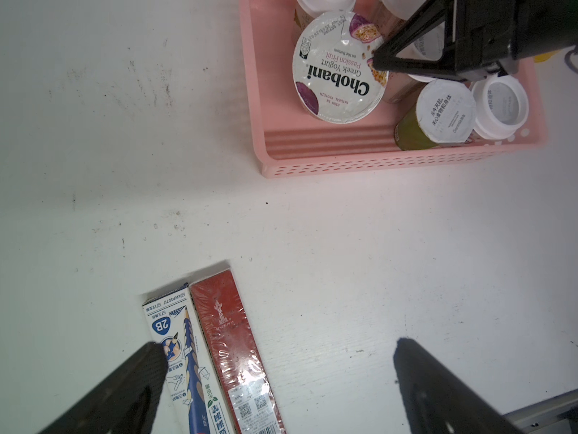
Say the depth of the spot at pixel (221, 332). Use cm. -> 25.9 cm
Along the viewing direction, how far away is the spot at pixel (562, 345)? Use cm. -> 36.1 cm
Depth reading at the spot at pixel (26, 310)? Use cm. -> 24.0 cm
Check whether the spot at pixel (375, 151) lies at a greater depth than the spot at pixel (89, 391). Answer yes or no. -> yes
